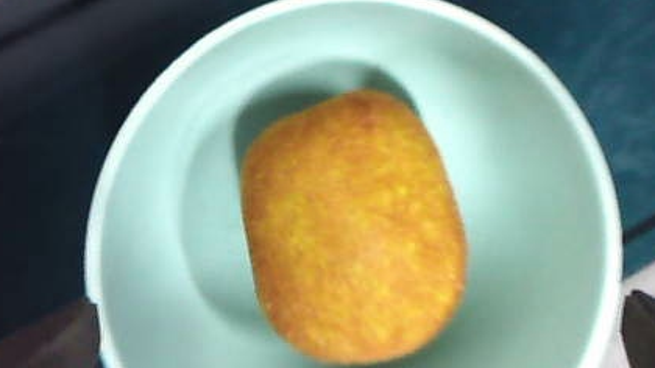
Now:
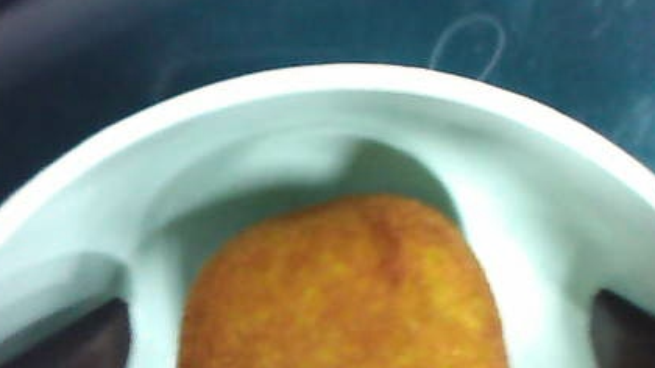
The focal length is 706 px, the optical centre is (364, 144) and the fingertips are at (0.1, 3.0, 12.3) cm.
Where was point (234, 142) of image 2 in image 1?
[268, 61]
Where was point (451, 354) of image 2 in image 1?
[410, 167]
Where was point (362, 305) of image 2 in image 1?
[352, 141]
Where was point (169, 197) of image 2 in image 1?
[228, 103]
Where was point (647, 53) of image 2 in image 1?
[552, 27]
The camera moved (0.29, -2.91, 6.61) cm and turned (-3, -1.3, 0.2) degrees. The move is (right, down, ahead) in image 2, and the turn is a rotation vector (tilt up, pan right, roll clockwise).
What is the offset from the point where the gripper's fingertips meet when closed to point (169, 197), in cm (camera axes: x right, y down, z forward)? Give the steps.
Same point in image 1: (228, 103)
Lens distortion: small
Corrected for the turn = (228, 103) rotated by (3, 1.3, -0.2) degrees = (244, 66)
Shift in y = 66 - 197 = -131 px
Pixels from centre = 66 - 144 = -78 px
Depth = (focal length * move down - pixels from centre * move ahead) / shift = (706 * (-2.91) - (-78) * 6.61) / (-131) = (-2054.46 - (-515.58)) / (-131) = -1538.88 / (-131) = 11.7 cm
Right of the camera = (x - centre x) * depth / focal length = (169 - 364) * 11.7 / 706 = -3.2 cm
Down from the camera = (y - centre y) * depth / focal length = (197 - 144) * 11.7 / 706 = 0.9 cm
Offset = (right, down, depth) - fingertips = (-3.2, 0.9, 11.7) - (0.1, 3.0, 12.3) = (-3.3, -2.1, -0.6) cm
Would the fingertips close on that exact spot? no
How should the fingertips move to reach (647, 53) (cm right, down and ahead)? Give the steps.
Same point in image 1: (552, 27)
Lens distortion: small
Corrected for the turn = (552, 27) rotated by (3, 1.3, -0.2) degrees = (571, -13)
Shift in x = 571 - 647 = -76 px
Pixels from centre = 571 - 364 = 207 px
Depth = (focal length * move right - pixels from centre * move ahead) / shift = (706 * 0.29 - 207 * 6.61) / (-76) = (204.74 - 1368.27) / (-76) = -1163.53 / (-76) = 15.3 cm
Right of the camera = (x - centre x) * depth / focal length = (647 - 364) * 15.3 / 706 = 6.1 cm
Down from the camera = (y - centre y) * depth / focal length = (53 - 144) * 15.3 / 706 = -2.0 cm
Offset = (right, down, depth) - fingertips = (6.1, -2.0, 15.3) - (0.1, 3.0, 12.3) = (6.0, -5.0, 3.0) cm
Would the fingertips close on that exact spot? no
